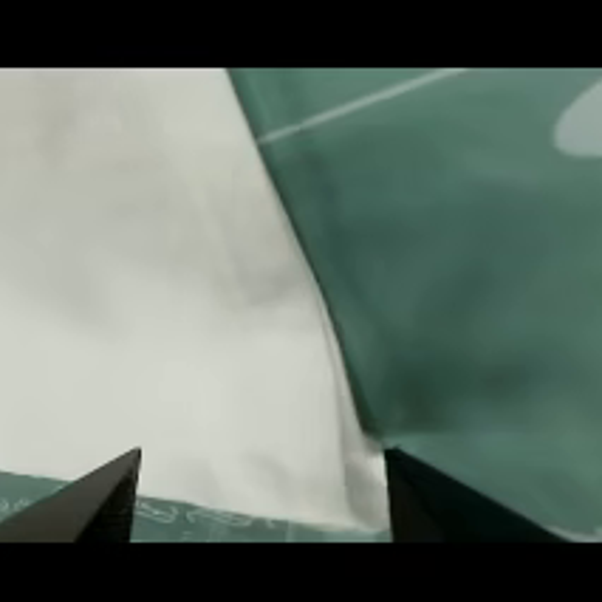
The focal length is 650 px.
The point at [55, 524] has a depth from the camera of 13 cm.
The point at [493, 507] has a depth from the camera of 15 cm.
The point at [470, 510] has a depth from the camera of 15 cm.
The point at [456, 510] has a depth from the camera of 15 cm.
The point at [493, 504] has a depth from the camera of 15 cm.
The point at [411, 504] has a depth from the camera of 17 cm.
